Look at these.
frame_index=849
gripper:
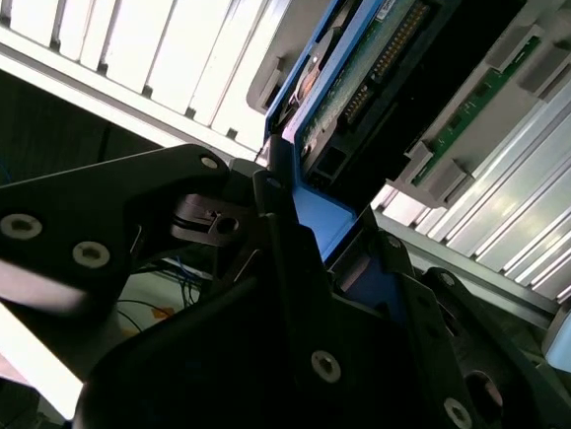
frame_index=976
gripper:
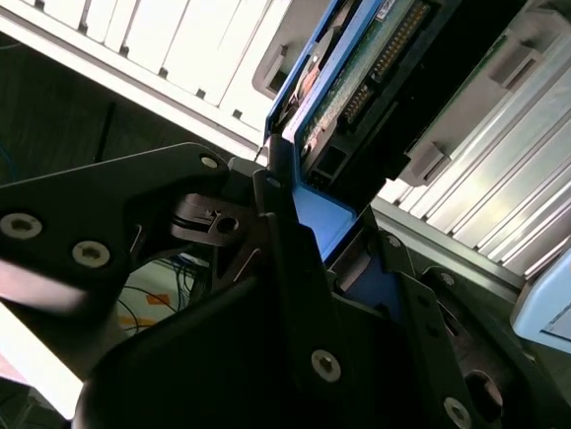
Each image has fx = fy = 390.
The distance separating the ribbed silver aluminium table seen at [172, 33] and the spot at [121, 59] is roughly 5.7 cm.
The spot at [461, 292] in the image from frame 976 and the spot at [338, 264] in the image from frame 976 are 3.9 cm apart.
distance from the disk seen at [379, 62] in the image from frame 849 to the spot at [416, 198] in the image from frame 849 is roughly 27.3 cm
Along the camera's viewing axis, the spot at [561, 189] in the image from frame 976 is 41.6 cm out.
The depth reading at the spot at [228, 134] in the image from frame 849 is 34.7 cm.
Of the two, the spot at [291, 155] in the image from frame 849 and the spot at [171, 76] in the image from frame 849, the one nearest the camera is the spot at [291, 155] in the image from frame 849.
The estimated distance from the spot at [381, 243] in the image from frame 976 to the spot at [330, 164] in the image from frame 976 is 3.0 cm.
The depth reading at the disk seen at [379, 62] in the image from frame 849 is 10.8 cm.
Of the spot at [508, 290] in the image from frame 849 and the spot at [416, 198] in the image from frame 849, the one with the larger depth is the spot at [508, 290] in the image from frame 849.
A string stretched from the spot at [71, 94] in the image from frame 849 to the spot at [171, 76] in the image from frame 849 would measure 9.0 cm.
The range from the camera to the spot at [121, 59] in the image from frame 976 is 36.1 cm.
